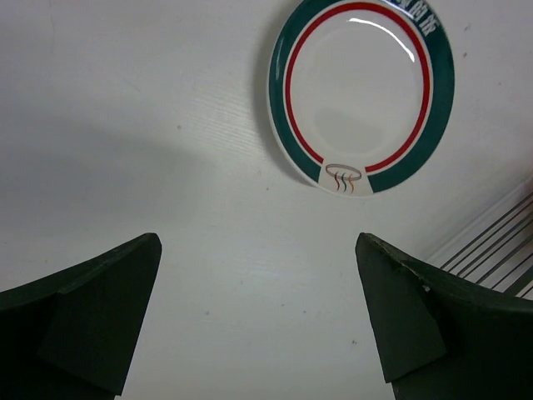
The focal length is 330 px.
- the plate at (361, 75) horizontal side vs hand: right
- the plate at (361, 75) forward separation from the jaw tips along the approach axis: 21 cm
